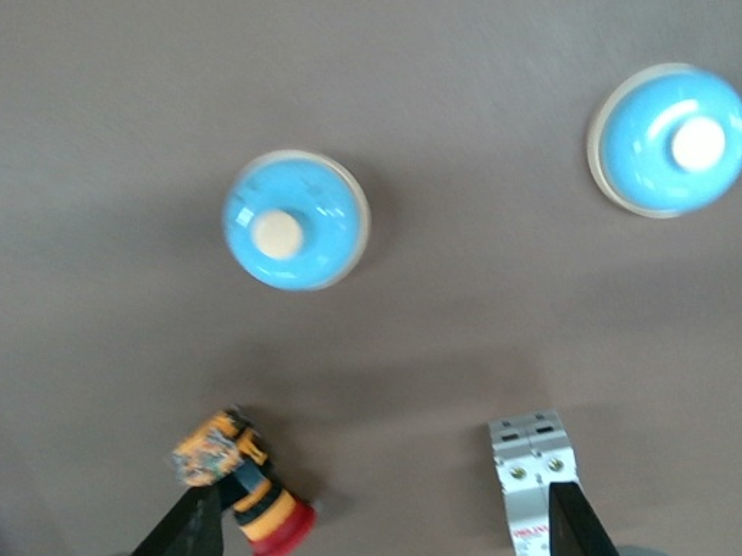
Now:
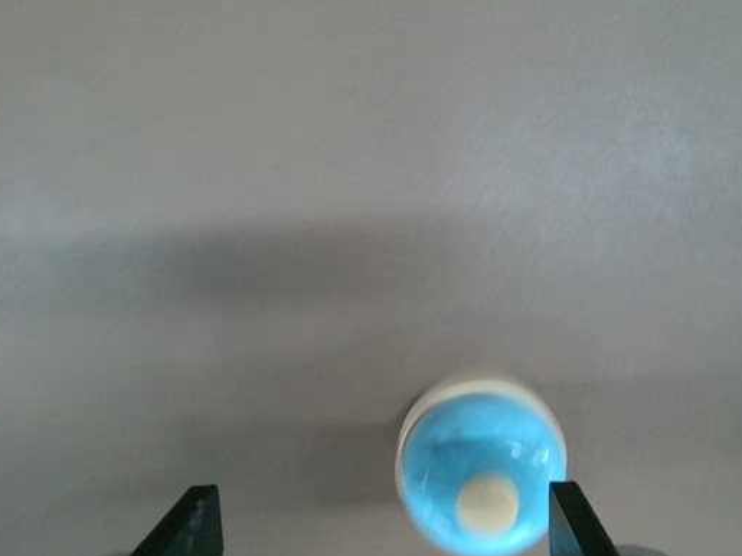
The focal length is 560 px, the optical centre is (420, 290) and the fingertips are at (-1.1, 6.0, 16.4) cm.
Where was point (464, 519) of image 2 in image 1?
[263, 248]
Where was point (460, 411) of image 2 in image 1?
[260, 169]
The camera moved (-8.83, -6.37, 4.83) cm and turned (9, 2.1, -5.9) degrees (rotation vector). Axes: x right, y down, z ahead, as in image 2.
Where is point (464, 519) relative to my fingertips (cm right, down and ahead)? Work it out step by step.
Match in image 1: (263, 248)
Lens distortion: small
Corrected for the turn = (263, 248) rotated by (-9, -2.1, 5.9) degrees = (242, 319)
Parallax in x = 242 - 464 = -222 px
Pixels from centre = 242 - 420 = -178 px
Depth = (focal length * move right - pixels from centre * move ahead) / parallax = (560 * (-8.83) - (-178) * 4.83) / (-222) = (-4944.8 - (-859.74)) / (-222) = -4085.06 / (-222) = 18.4 cm
Right of the camera = (x - centre x) * depth / focal length = (464 - 420) * 18.4 / 560 = 1.4 cm
Down from the camera = (y - centre y) * depth / focal length = (519 - 290) * 18.4 / 560 = 7.5 cm
From the fingertips = (right, down, depth) - fingertips = (1.4, 7.5, 18.4) - (-1.1, 6.0, 16.4) = (2.5, 1.5, 2.0) cm
Between the fingers? no
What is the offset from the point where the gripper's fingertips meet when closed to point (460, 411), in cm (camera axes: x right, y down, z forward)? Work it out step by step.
Match in image 1: (260, 169)
Lens distortion: small
Corrected for the turn = (260, 169) rotated by (-9, -2.1, 5.9) degrees = (250, 241)
Parallax in x = 250 - 460 = -210 px
Pixels from centre = 250 - 420 = -170 px
Depth = (focal length * move right - pixels from centre * move ahead) / parallax = (560 * (-8.83) - (-170) * 4.83) / (-210) = (-4944.8 - (-821.1)) / (-210) = -4123.7 / (-210) = 19.6 cm
Right of the camera = (x - centre x) * depth / focal length = (460 - 420) * 19.6 / 560 = 1.4 cm
Down from the camera = (y - centre y) * depth / focal length = (411 - 290) * 19.6 / 560 = 4.2 cm
From the fingertips = (right, down, depth) - fingertips = (1.4, 4.2, 19.6) - (-1.1, 6.0, 16.4) = (2.5, -1.8, 3.2) cm
Between the fingers? no
